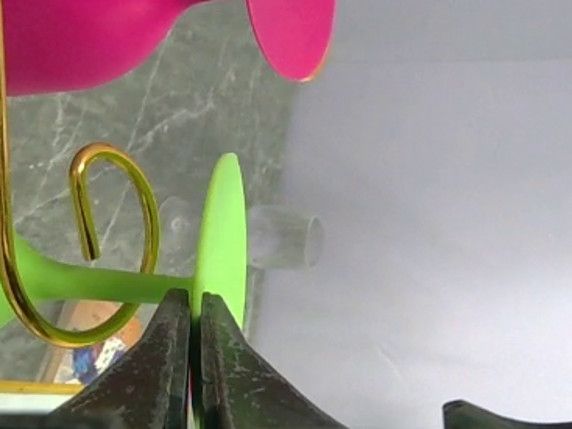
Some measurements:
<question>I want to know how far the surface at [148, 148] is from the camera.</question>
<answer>26.0 in</answer>
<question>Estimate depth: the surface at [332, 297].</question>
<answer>38.6 in</answer>
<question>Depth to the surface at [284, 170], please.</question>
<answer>40.1 in</answer>
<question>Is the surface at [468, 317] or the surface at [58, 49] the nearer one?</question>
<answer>the surface at [58, 49]</answer>
